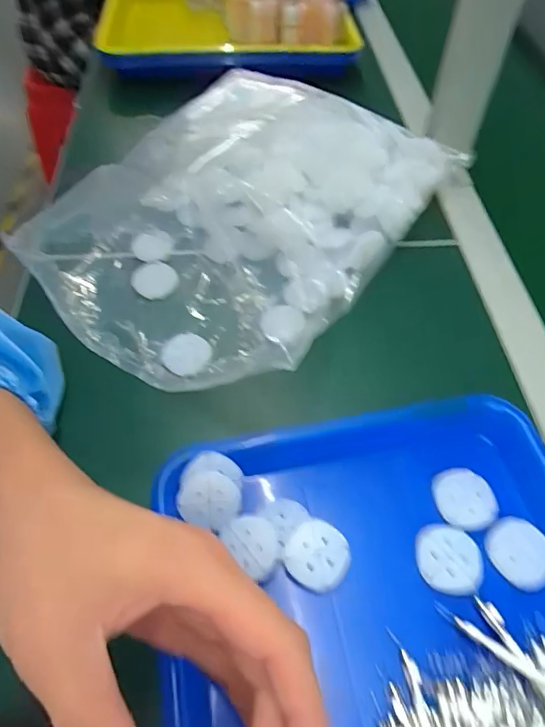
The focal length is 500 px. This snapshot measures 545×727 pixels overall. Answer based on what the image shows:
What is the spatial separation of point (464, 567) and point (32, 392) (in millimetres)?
284

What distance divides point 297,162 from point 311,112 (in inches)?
1.84

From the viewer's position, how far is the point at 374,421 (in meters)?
0.322

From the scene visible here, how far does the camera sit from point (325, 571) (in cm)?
28.2

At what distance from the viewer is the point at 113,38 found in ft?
3.117

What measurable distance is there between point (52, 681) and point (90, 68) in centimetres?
125.2

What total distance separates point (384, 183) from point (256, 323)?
0.571 feet

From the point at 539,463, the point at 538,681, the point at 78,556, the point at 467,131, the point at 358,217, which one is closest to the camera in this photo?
the point at 78,556

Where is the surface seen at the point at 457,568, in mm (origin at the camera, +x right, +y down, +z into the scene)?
(107, 119, 284)

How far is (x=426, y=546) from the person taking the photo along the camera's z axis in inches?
11.37

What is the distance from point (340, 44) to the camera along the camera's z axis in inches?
27.92

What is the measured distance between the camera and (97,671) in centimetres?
16.8

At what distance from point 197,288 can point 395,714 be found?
333 mm

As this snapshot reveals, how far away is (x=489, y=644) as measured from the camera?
0.837ft

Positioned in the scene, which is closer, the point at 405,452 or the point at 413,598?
the point at 413,598

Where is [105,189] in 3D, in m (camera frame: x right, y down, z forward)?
(-0.162, -0.170, 0.487)

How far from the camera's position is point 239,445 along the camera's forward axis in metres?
0.312

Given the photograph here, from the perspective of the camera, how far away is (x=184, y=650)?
0.218m

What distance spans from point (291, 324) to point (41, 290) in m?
0.205

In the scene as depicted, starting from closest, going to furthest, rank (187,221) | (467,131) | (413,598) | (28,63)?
(413,598)
(187,221)
(467,131)
(28,63)

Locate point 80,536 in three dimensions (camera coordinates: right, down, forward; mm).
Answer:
(-73, 65, 188)

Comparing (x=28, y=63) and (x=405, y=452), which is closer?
(x=405, y=452)

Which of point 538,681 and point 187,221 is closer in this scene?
point 538,681
